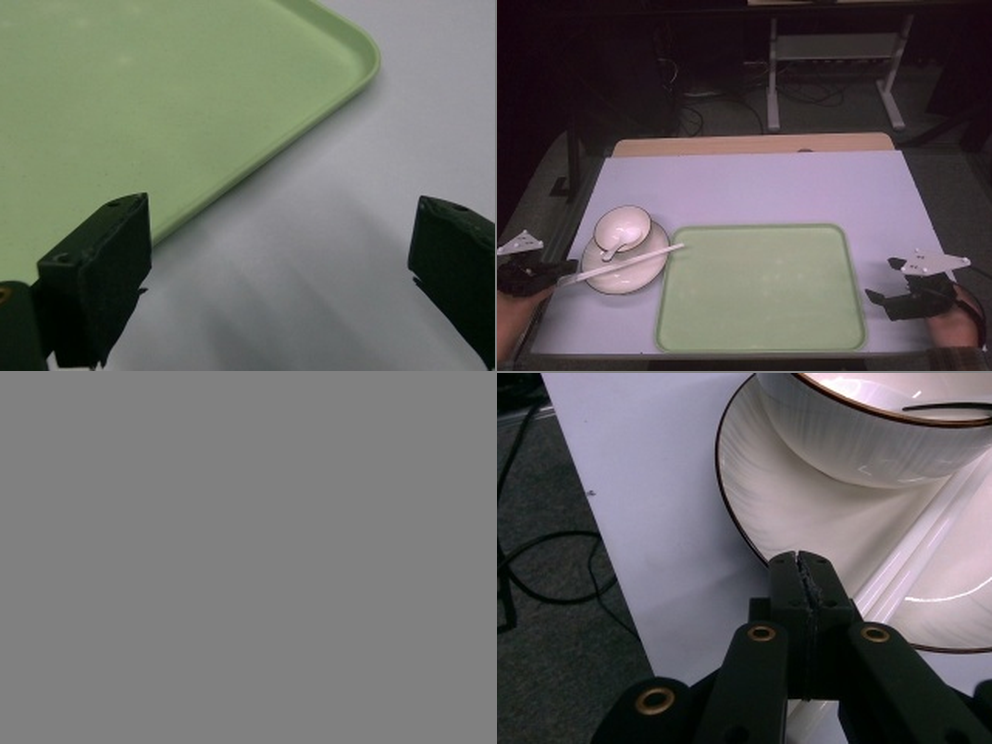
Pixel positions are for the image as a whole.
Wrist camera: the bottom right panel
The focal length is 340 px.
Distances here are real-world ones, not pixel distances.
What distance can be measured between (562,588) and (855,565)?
880 mm

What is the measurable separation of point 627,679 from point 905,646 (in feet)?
2.66

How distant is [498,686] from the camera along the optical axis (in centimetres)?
77.7

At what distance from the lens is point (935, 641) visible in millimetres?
119

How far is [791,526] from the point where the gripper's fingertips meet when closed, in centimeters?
5.3

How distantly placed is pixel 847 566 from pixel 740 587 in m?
0.05

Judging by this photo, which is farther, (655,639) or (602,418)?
(602,418)

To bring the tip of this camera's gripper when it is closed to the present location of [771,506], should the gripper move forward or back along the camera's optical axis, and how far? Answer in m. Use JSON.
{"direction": "forward", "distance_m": 0.050}

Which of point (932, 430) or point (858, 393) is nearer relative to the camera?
point (932, 430)

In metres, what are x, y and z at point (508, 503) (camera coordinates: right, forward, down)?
(-0.657, 0.980, -0.153)

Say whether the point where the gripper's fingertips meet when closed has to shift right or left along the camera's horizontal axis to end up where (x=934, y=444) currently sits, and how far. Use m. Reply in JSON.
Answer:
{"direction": "right", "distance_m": 0.045}

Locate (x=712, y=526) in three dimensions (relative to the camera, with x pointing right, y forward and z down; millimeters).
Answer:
(-15, 169, -16)

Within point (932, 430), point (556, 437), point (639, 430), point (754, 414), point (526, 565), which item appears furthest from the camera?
point (556, 437)

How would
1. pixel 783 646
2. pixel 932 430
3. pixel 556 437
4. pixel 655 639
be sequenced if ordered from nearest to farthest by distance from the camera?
pixel 783 646 → pixel 932 430 → pixel 655 639 → pixel 556 437

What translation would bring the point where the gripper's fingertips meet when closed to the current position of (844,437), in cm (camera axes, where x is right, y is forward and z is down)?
(1.7, 0.1, -5.0)

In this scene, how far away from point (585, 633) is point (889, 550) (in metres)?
0.82

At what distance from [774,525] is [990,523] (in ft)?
0.38

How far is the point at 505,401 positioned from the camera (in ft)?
3.56

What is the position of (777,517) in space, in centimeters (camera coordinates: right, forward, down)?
(1.6, 16.1, -2.0)

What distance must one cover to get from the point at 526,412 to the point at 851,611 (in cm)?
135.1

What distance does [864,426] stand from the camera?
0.348ft

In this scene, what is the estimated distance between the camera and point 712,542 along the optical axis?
0.17 meters

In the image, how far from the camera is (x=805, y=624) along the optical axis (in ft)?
0.25

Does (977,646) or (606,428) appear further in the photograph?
(606,428)

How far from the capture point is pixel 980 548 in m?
0.16

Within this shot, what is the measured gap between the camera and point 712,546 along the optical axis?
0.16 meters

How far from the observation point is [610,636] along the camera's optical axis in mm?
819
